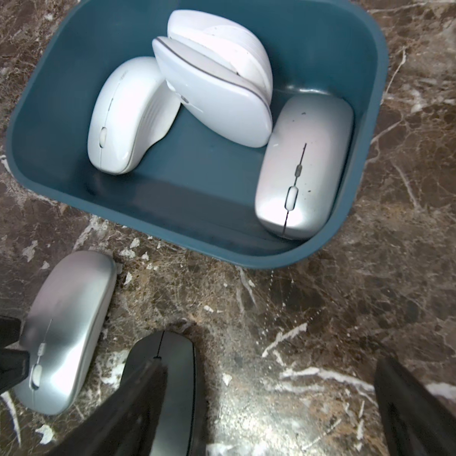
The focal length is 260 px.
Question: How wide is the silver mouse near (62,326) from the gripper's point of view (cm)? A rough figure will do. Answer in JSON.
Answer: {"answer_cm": 6}

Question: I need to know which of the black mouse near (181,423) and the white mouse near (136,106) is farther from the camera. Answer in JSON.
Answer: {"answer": "white mouse"}

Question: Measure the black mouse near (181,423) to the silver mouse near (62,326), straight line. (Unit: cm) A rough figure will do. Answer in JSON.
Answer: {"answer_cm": 11}

